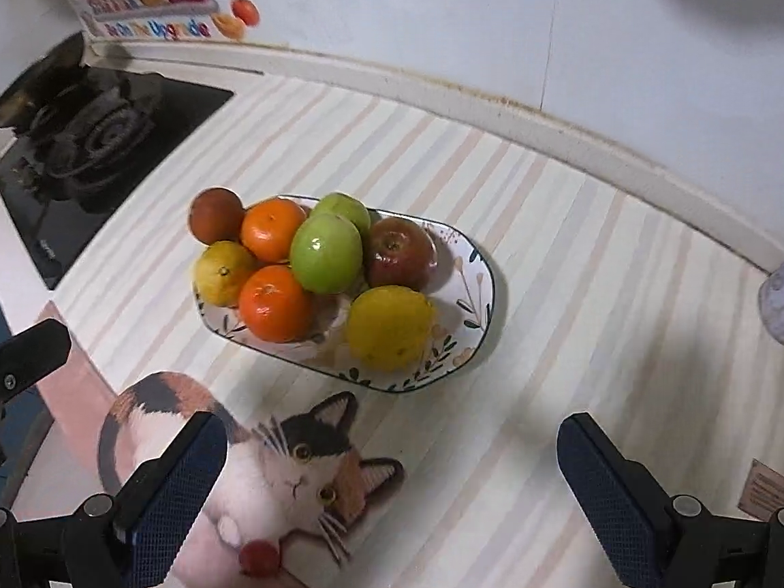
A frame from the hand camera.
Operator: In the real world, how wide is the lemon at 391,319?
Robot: 5.8 cm
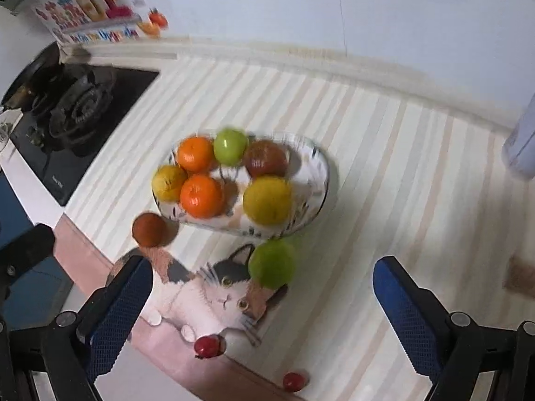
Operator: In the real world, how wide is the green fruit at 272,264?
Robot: 5.4 cm
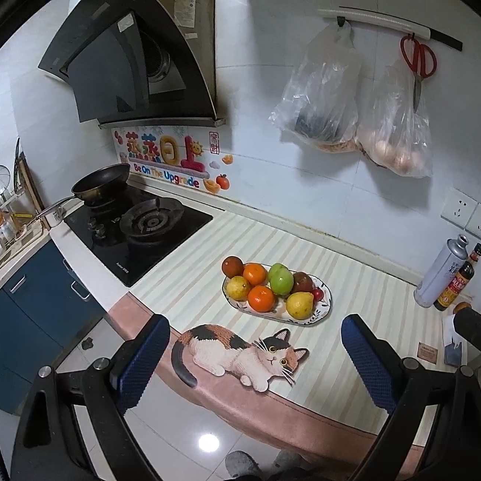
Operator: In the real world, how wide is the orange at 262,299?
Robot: 6.3 cm
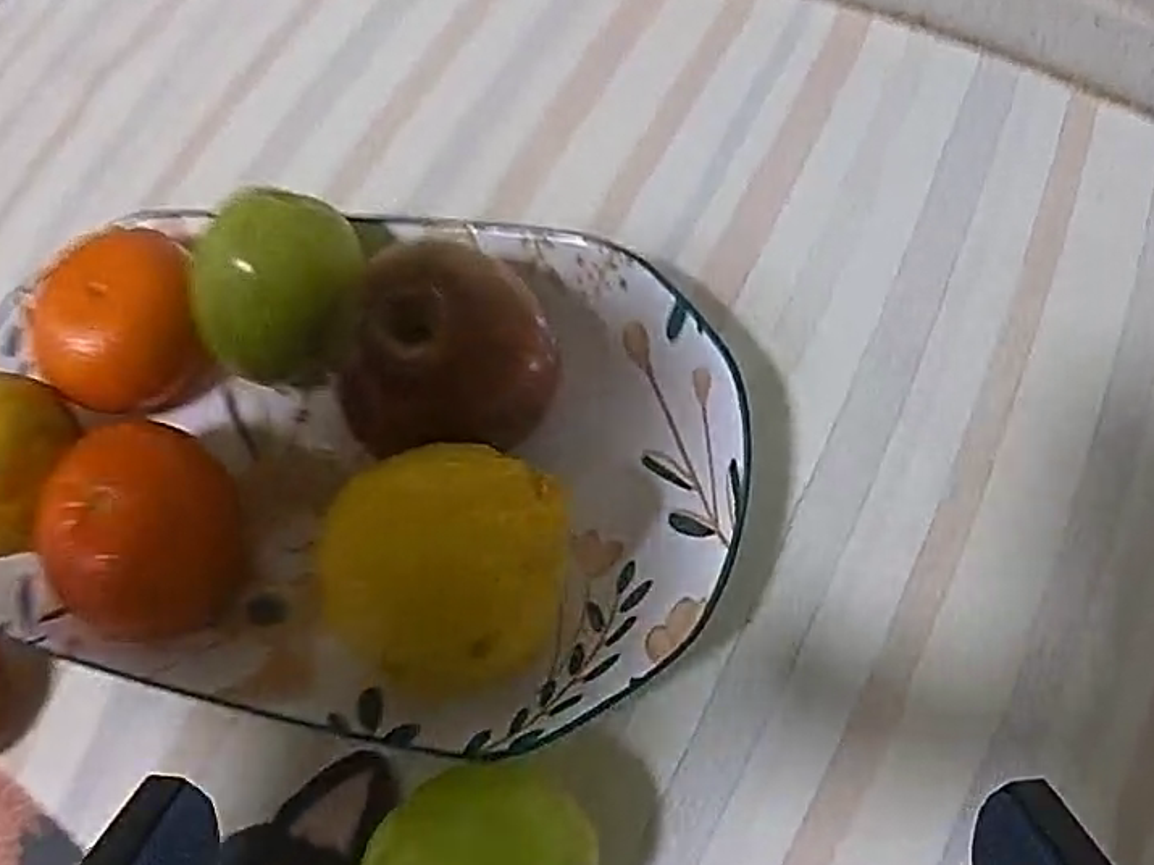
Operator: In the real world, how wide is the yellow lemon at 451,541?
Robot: 5.9 cm
